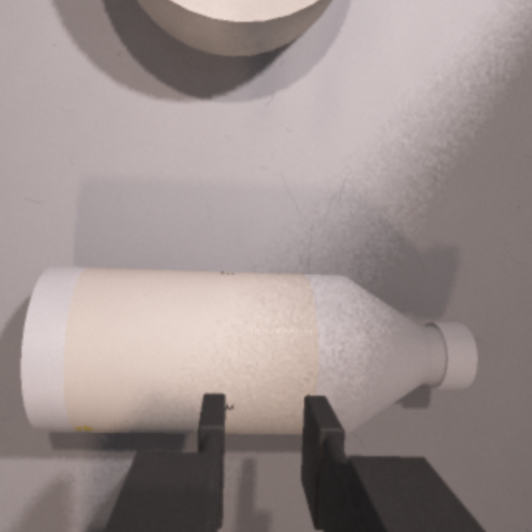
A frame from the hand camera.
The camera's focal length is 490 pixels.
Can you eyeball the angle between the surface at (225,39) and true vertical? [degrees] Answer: 0
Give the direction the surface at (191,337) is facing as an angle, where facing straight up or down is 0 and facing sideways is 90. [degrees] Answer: 26
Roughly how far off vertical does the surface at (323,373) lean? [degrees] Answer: 84
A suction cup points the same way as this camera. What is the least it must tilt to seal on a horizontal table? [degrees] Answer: 12
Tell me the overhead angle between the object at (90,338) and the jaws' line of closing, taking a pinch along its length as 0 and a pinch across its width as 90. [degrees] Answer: 1
